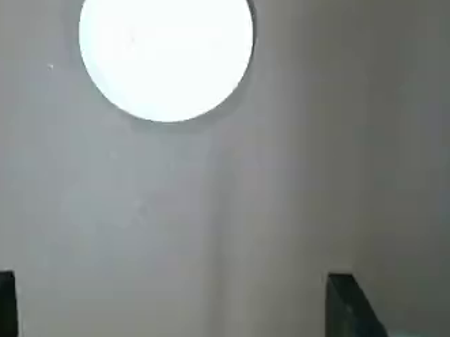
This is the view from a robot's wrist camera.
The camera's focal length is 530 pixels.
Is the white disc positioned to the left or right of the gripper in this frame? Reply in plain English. Aligning the TCP with the white disc requires a shift to the left.
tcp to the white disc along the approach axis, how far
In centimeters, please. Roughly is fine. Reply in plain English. In the pointing direction, the distance still to close between the jaws and the white disc is 43cm.
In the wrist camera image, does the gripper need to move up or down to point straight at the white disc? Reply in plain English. In the wrist camera image, pointing straight at the white disc requires the gripper to move up.
